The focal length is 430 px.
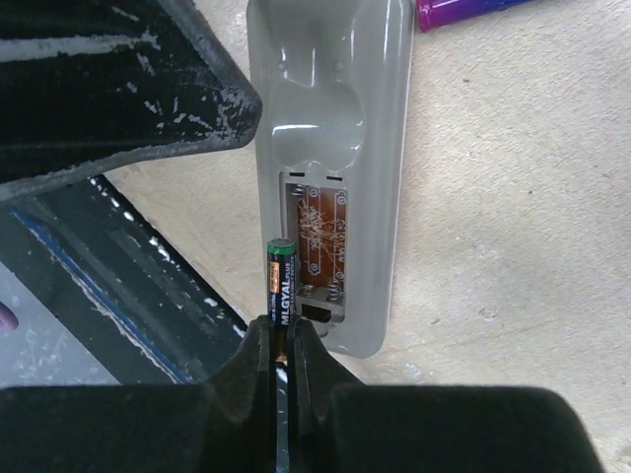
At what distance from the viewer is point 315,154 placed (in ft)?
0.440

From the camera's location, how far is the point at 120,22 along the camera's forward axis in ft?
0.213

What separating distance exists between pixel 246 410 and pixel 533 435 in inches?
0.93

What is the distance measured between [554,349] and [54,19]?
17.4 centimetres

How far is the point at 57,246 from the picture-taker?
22.9 centimetres

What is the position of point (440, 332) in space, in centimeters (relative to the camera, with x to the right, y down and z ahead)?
(4.9, 3.8, 17.1)

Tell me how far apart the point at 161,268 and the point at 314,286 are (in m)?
0.090

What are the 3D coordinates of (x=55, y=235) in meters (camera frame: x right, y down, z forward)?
(-0.144, -0.001, 0.227)

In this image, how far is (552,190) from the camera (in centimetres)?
13.5

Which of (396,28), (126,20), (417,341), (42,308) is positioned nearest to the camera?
(126,20)

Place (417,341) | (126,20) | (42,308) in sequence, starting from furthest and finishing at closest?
1. (42,308)
2. (417,341)
3. (126,20)

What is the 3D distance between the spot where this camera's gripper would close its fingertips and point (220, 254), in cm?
6.2

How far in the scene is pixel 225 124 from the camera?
0.296 feet

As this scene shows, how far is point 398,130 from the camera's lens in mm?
130

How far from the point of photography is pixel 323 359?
0.099 metres

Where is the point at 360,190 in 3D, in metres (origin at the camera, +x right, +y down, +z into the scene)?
(0.014, -0.014, 0.136)

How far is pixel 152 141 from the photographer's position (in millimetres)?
82

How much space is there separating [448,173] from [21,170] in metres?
0.120

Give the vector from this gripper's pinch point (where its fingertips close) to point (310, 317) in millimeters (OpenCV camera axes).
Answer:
(9, 3, 16)

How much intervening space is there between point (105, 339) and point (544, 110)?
24.6 cm

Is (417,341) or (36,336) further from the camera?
(36,336)

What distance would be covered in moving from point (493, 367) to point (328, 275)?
0.076 meters

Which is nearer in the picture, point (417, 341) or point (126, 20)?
point (126, 20)

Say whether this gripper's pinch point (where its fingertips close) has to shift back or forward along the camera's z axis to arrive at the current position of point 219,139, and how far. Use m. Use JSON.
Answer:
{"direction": "back", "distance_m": 0.055}

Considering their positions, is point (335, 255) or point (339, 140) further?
point (335, 255)

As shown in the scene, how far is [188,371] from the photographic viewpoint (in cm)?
23.6

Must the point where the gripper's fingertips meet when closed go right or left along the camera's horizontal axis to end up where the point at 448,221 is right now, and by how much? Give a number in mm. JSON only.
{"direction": "right", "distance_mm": 56}
